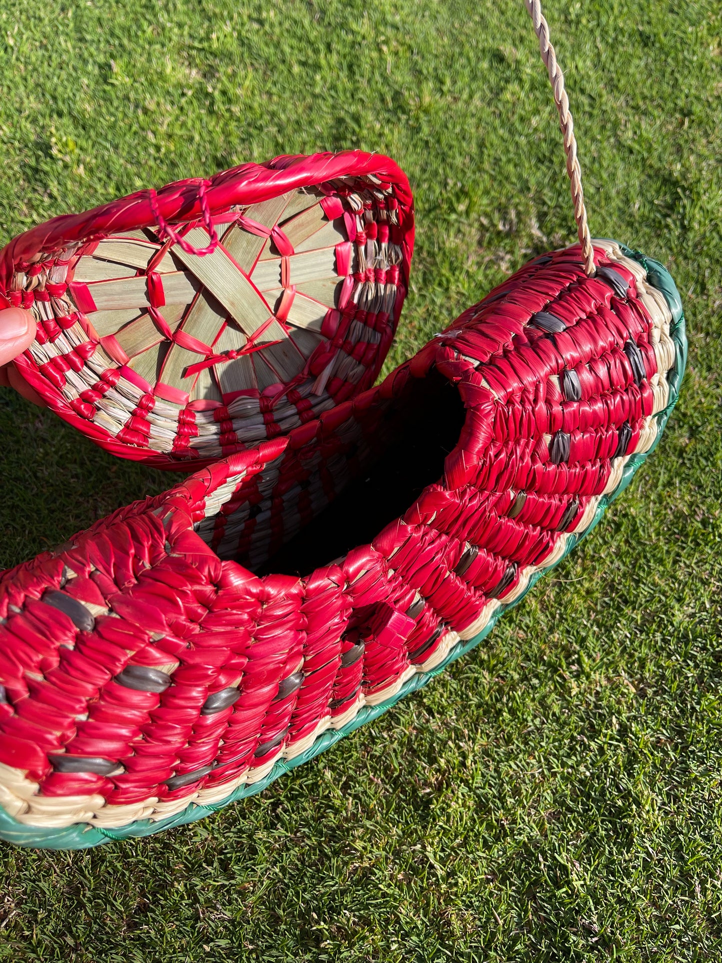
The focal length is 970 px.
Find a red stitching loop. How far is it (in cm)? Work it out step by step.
Pixel: (175, 235)
Endpoints: (148, 196), (217, 246)
Size in the image = √((217 − 148)² + (246 − 196)²) = 85 px
Real size ≈ 3.2 cm
Distance = focal length × real size / size in the image = 970 × 3.2 / 85 = 36.5 cm
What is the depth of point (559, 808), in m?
0.477
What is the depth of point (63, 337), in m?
0.435
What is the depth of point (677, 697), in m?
0.503
